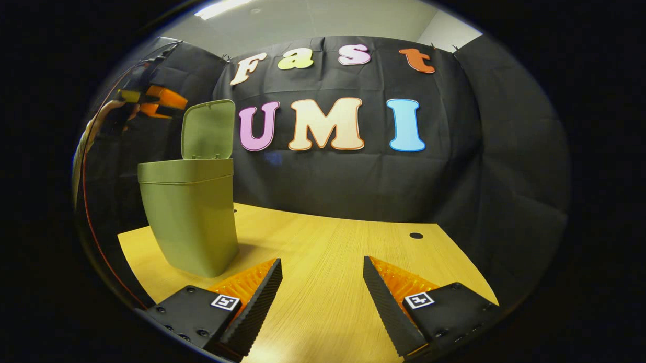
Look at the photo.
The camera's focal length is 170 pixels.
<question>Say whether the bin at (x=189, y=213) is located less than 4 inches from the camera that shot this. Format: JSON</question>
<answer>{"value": false}</answer>
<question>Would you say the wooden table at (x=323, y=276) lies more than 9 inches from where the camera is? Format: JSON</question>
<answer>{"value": true}</answer>
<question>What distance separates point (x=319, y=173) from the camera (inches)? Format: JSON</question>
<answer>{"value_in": 30.5}</answer>
